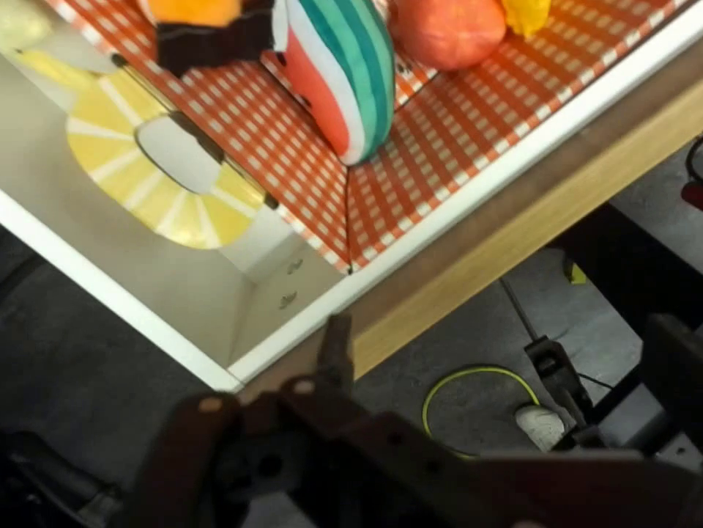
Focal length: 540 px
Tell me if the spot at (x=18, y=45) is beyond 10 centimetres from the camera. yes
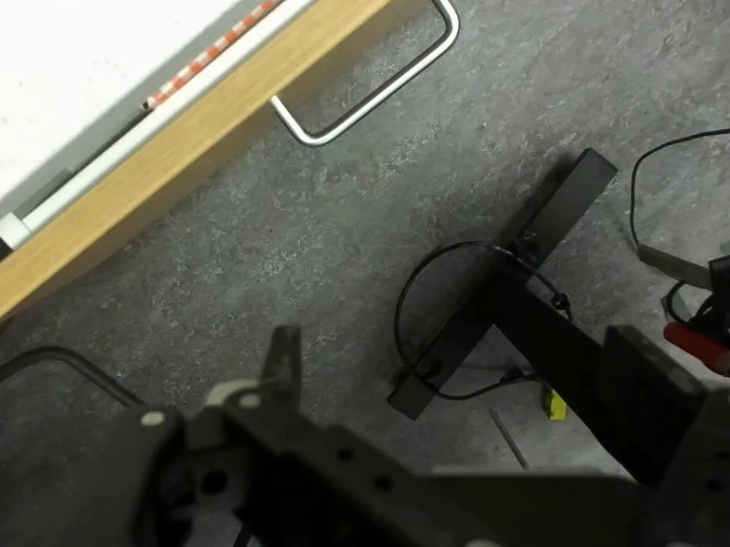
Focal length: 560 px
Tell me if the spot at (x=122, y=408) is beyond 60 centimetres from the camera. yes
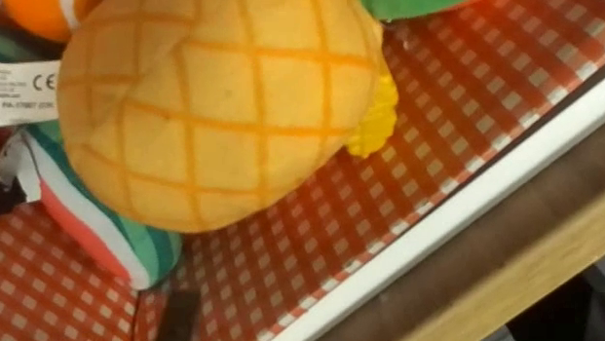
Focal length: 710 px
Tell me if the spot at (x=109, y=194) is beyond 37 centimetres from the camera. no
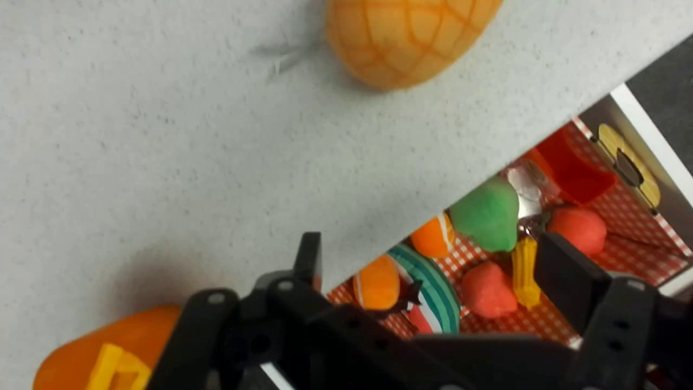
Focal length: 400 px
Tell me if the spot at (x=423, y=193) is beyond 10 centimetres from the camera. yes
